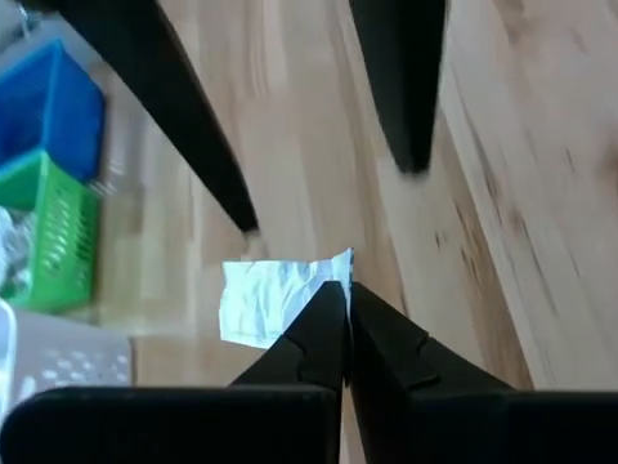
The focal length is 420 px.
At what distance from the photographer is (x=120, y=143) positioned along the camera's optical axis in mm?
360

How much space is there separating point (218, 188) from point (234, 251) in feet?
0.585

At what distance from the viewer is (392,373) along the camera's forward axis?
64 millimetres

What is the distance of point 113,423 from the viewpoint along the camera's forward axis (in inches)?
1.37

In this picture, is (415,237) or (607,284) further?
(415,237)

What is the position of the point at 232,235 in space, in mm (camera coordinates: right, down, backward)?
(-50, 2, -272)

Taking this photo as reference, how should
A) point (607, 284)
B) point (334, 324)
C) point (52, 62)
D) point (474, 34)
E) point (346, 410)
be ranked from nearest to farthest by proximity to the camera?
point (334, 324), point (607, 284), point (346, 410), point (474, 34), point (52, 62)

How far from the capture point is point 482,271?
0.197 m

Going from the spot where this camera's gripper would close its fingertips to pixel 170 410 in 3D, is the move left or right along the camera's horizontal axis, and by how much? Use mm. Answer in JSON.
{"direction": "left", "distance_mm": 21}

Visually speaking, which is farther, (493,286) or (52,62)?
(52,62)

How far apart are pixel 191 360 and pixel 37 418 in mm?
235

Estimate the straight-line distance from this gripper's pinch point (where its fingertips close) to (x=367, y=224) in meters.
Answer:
0.126

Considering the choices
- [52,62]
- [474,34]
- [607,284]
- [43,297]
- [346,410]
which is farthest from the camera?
[52,62]

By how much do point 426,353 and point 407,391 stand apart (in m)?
0.011

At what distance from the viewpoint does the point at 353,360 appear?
3.44 inches

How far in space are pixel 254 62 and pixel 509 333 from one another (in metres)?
0.254

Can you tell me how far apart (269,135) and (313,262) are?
0.325 ft

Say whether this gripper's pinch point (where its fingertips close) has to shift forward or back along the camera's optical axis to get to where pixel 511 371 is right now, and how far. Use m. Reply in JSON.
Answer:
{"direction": "forward", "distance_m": 0.068}

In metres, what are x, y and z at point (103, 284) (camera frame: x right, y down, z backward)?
(-0.156, 0.040, -0.314)

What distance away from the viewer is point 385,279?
0.217m

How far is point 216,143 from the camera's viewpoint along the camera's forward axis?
8.9 cm

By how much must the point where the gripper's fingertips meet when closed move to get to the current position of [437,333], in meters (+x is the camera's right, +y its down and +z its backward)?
(0.051, 0.028, -0.087)

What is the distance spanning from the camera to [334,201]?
0.805 ft

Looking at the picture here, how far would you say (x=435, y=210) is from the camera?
216 millimetres

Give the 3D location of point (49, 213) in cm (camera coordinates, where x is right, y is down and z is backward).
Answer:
(-18.1, -1.3, -28.8)

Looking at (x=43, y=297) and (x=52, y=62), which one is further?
(x=52, y=62)

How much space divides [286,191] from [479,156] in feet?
0.373
